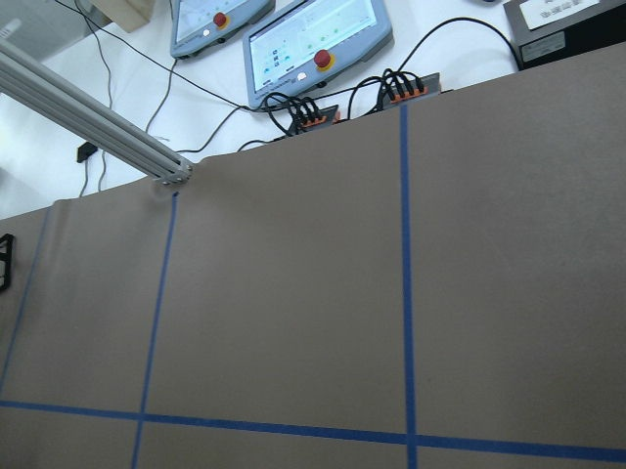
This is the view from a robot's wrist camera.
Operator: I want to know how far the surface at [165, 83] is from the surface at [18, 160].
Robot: 0.632 m
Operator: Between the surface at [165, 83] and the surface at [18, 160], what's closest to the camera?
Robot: the surface at [165, 83]
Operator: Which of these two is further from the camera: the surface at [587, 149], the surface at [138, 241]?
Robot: the surface at [138, 241]
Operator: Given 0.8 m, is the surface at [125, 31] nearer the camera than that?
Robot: no
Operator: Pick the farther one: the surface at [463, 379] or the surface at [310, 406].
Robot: the surface at [310, 406]
